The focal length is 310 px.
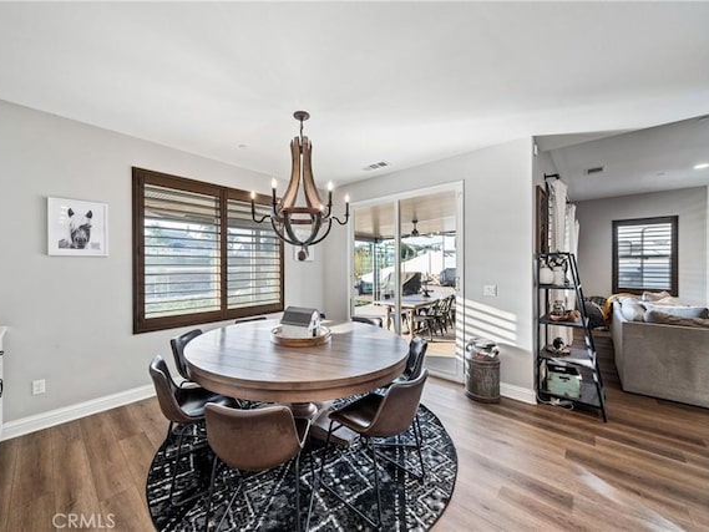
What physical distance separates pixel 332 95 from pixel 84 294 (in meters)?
2.89

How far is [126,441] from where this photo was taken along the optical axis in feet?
7.73

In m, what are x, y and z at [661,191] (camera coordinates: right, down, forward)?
(6.12, -1.50, 6.48)

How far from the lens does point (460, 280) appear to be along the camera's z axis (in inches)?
150

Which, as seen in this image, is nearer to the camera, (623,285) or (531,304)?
(531,304)

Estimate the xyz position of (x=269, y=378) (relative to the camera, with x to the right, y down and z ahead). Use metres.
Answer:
(-0.45, 0.60, 1.61)

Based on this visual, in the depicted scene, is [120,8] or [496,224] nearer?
[120,8]

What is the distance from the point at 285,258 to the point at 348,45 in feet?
10.5

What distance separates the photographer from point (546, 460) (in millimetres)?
2274

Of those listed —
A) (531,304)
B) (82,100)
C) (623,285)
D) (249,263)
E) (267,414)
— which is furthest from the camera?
(623,285)

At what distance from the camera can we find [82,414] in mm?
2725

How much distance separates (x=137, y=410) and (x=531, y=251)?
14.0ft

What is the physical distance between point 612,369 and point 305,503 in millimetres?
4443

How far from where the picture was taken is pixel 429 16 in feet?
5.55

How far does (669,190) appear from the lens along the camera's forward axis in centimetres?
640

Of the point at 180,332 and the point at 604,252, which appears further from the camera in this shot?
the point at 604,252

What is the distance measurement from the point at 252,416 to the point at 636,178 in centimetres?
711

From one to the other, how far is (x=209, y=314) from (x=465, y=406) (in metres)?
3.09

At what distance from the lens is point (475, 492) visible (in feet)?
6.35

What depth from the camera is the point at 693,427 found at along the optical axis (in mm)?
2772

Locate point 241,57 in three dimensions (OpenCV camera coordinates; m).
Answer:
(-0.74, -1.34, 1.95)

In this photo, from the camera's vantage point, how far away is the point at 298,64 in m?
2.04

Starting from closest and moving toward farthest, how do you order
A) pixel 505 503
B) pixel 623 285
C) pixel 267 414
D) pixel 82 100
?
pixel 267 414 < pixel 505 503 < pixel 82 100 < pixel 623 285
